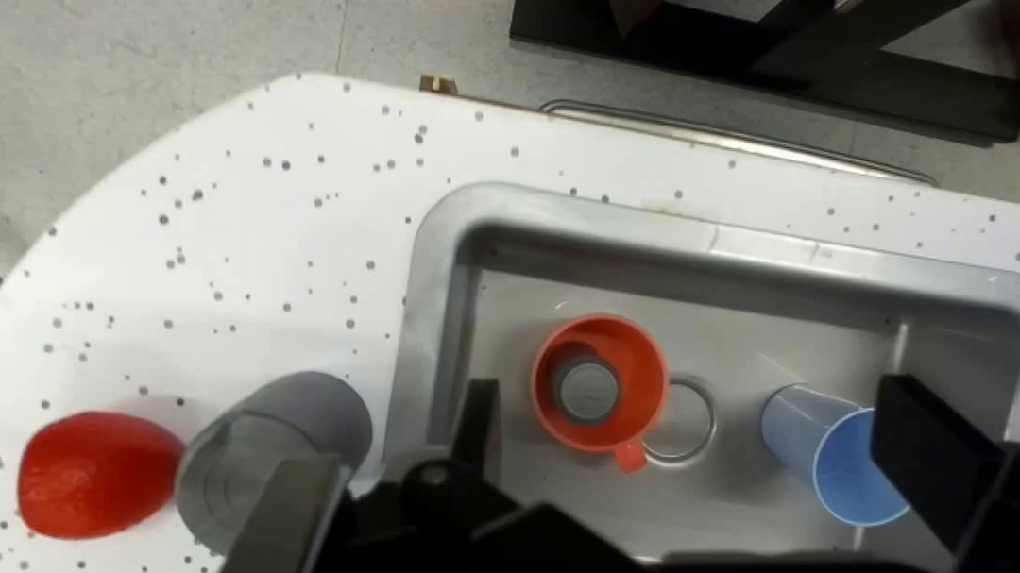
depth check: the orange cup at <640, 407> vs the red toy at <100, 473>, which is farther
Seen from the camera, of the orange cup at <640, 407> and the red toy at <100, 473> the further one is the orange cup.
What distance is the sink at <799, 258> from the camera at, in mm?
Looking through the camera, the sink at <799, 258> is about 260 mm away.
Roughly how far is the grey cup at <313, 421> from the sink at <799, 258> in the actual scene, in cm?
The grey cup at <313, 421> and the sink at <799, 258> sit about 18 cm from each other.
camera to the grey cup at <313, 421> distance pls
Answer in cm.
Looking through the camera, the grey cup at <313, 421> is about 21 cm away.
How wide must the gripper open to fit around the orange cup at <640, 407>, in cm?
The estimated width of the orange cup at <640, 407> is 6 cm.
